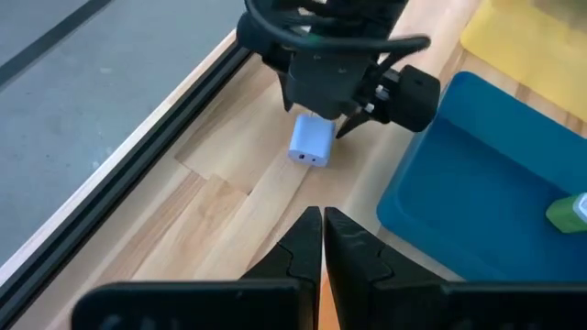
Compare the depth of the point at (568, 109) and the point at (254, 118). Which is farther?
The point at (568, 109).
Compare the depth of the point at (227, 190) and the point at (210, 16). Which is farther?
The point at (210, 16).
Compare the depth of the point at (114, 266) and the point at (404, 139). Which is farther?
The point at (404, 139).
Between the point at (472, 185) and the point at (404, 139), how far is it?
About 9.3 cm.
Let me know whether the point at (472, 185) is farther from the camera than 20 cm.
Yep.
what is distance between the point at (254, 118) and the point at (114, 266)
About 19.5 cm.
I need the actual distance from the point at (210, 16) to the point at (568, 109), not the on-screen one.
About 150.1 cm.
